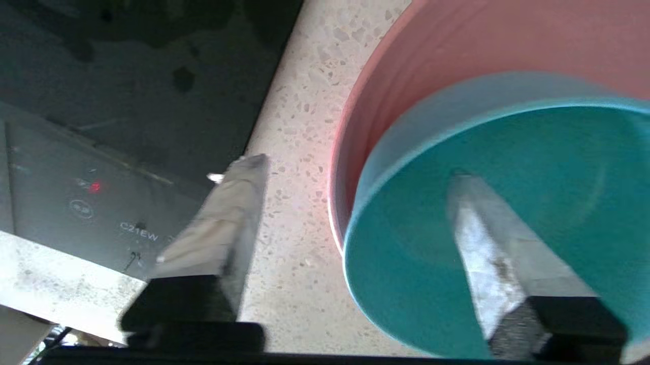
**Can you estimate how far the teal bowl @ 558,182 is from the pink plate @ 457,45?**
81 mm

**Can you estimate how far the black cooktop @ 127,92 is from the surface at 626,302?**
231 mm

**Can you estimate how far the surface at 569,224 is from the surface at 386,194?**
90 mm

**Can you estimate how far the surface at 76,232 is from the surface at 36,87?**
85 mm

